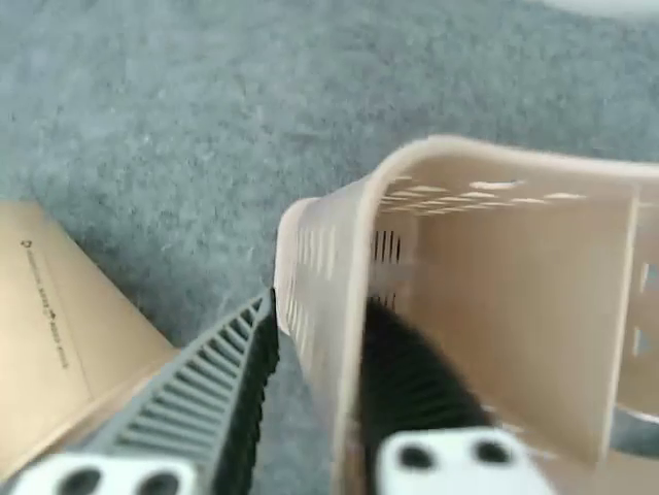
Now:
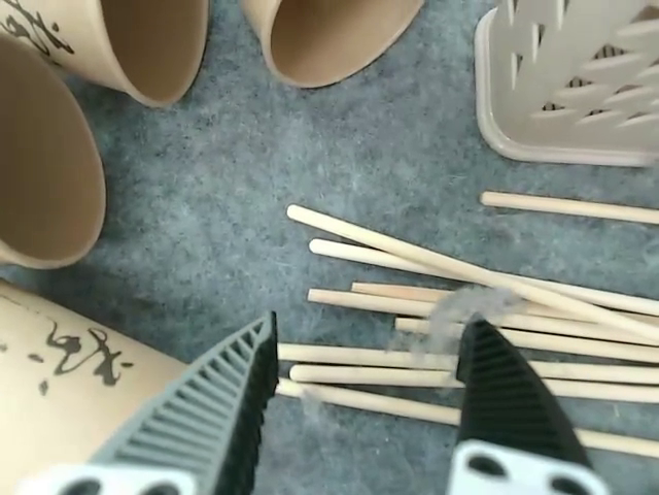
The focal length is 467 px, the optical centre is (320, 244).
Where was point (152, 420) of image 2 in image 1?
on the gripper
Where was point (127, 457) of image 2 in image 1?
on the gripper
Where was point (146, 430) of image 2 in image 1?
on the gripper
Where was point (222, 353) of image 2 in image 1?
on the gripper
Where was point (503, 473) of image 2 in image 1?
on the gripper
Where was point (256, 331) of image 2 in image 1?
on the gripper
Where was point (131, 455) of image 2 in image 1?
on the gripper
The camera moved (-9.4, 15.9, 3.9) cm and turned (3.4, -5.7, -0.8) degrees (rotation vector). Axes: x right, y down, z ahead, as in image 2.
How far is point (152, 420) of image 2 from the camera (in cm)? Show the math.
In image 1: it moves with the camera, so can't triangulate
Estimated depth ≈ 8.5 cm
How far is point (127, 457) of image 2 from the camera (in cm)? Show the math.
In image 1: it moves with the camera, so can't triangulate
Estimated depth ≈ 7.7 cm
